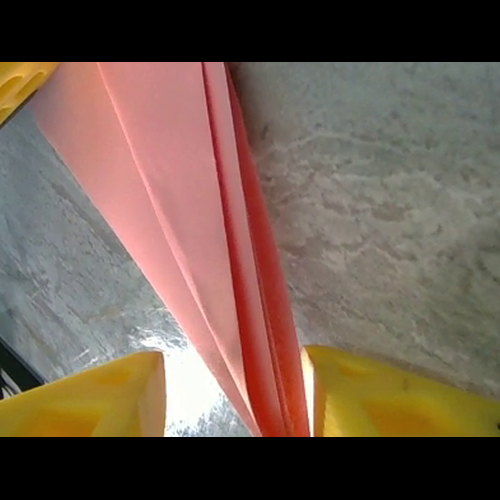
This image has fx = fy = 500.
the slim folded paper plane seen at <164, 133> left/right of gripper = left
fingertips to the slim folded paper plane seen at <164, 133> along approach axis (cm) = 3.5
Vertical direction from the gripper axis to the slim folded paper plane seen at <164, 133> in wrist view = up
